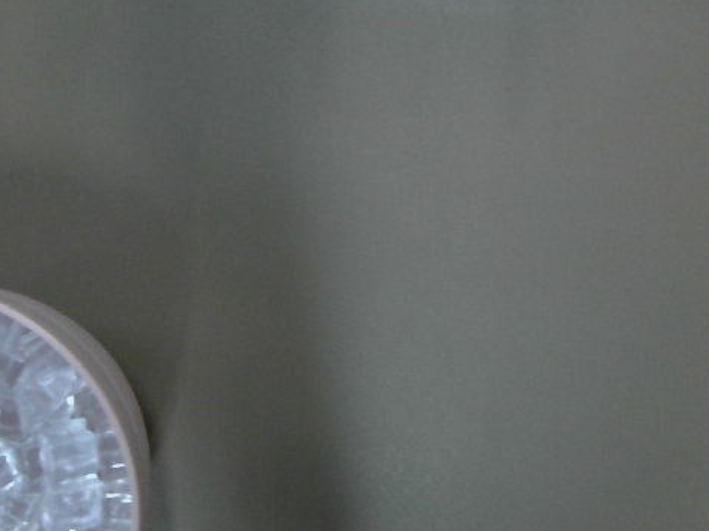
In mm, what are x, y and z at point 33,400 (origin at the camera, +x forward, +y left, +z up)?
(343, 152, -64)

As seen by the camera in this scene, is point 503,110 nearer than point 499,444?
Yes

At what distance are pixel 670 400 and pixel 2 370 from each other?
0.350 m

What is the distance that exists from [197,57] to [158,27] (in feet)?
0.085

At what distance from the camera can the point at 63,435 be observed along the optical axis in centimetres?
34.0

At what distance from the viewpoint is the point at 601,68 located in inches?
14.34

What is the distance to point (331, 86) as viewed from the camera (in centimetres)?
37.3

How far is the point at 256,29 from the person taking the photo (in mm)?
370

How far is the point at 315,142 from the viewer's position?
1.238 feet

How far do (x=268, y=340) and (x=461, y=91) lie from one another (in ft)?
0.571

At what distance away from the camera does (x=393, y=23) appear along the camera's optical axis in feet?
1.202

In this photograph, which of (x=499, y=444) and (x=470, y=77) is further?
(x=499, y=444)

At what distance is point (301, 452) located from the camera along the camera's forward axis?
0.402 m

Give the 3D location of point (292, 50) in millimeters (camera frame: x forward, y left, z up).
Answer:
(371, 33, 116)

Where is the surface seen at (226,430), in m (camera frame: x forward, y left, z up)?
(0.403, 0.072, -0.093)

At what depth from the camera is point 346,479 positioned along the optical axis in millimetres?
404

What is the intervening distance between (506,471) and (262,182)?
0.213 metres

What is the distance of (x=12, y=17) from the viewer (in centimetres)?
37.6

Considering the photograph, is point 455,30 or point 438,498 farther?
point 438,498

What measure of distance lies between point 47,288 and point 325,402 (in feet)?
0.546

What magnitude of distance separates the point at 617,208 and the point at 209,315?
0.233 meters
